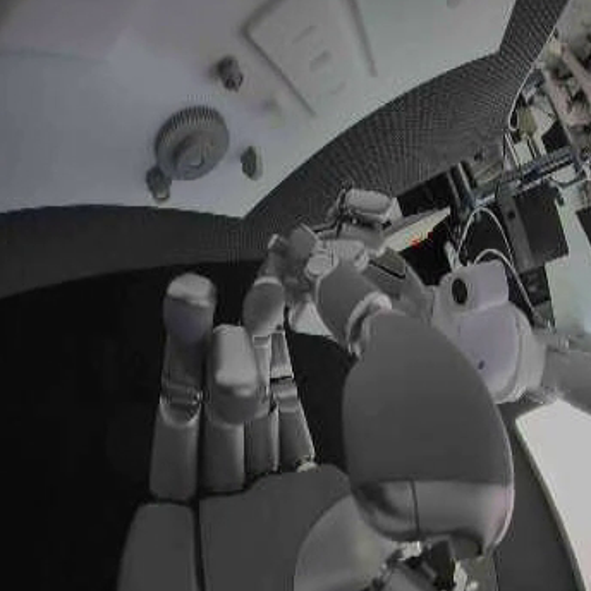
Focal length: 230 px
> Find the depth of point (370, 127). Answer in millimetres.
266
> Which of the two, point (119, 224) or the grey gear at pixel (186, 140), is further from the camera?
point (119, 224)
> How far does the grey gear at pixel (186, 140) sit from point (119, 224) (millimetres)?
117
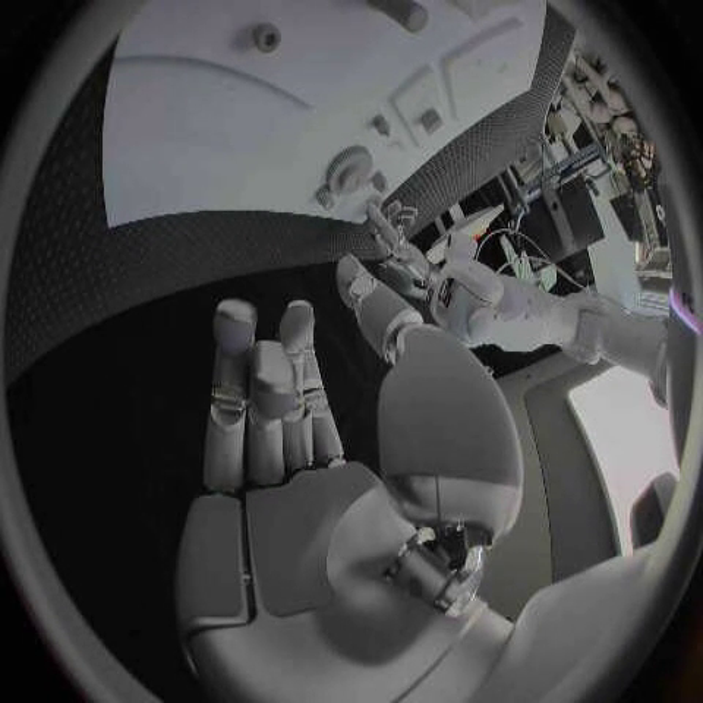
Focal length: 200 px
> Find the depth of point (273, 233). Answer in millimetres.
245
> Which of the two, point (355, 407) or point (328, 191), is further from the camera?
point (355, 407)
> How far does point (210, 218) sit from point (346, 207) (millimetres)?
211
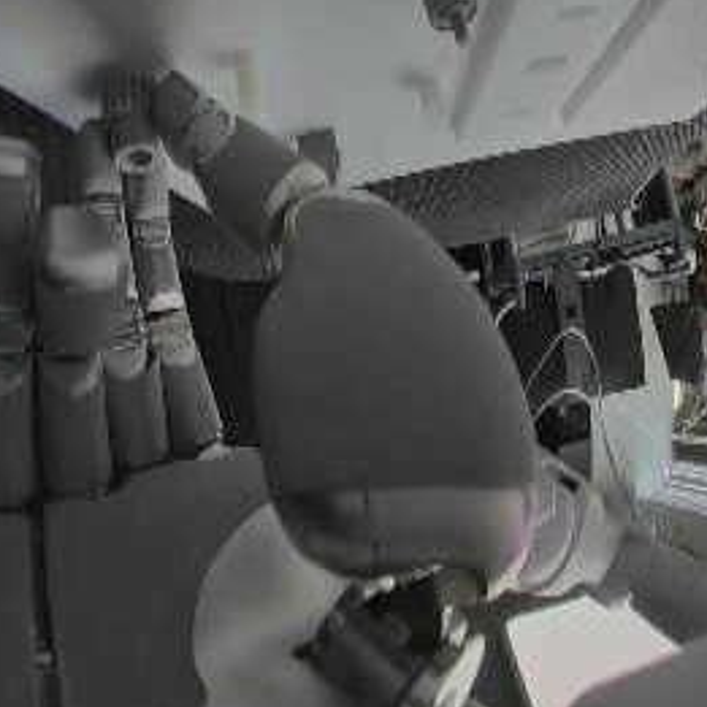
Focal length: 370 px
> Find the depth of point (9, 104). Answer in millimetres.
73
> Which of the two, point (44, 82) or point (402, 112), is further from the camera?
point (402, 112)
> How far does point (9, 104) sit from point (364, 36) (millimetres)?
129
